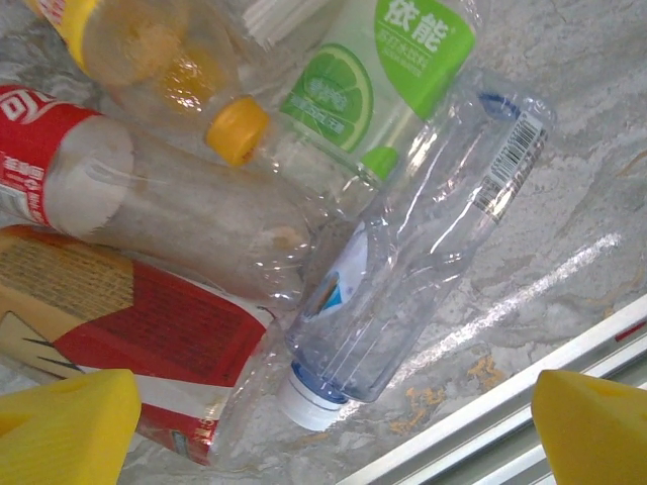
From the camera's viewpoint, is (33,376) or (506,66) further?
(506,66)

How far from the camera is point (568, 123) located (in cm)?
21.2

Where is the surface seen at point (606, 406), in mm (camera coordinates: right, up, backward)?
(50, -29, -70)

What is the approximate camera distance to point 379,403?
0.226m

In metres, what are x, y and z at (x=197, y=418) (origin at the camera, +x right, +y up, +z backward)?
(-0.050, -0.068, -0.152)

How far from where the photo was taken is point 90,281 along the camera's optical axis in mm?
174

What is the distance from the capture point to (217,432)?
0.508 feet

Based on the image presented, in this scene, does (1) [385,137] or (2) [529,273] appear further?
(2) [529,273]

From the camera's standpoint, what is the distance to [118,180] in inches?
7.04

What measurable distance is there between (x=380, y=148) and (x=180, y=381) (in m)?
0.123

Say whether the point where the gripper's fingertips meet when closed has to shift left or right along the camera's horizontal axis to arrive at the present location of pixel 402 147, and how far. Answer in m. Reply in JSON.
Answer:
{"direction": "right", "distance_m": 0.031}

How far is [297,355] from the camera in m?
0.183

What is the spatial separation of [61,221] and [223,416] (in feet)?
0.370

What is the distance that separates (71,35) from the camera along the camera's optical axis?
0.552 feet

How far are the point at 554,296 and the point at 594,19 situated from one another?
0.491 feet

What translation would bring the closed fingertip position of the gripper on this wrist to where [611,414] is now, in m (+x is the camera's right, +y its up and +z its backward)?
(0.047, 0.005, 0.025)

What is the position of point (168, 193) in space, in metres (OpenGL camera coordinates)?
(-0.074, 0.023, -0.182)

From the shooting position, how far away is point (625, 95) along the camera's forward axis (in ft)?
0.689

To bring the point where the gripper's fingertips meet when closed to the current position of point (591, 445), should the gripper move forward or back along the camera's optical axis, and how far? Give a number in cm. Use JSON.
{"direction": "back", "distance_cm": 2.0}

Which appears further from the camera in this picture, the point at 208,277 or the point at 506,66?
the point at 506,66

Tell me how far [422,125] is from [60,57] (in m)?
0.209

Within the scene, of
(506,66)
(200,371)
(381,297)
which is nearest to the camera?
(200,371)

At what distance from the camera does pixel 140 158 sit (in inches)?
7.22

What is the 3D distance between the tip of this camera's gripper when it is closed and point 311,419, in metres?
0.105

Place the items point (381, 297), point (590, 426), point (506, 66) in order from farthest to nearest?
point (506, 66) → point (381, 297) → point (590, 426)

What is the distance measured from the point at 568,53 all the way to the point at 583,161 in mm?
58

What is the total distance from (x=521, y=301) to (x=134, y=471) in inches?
9.72
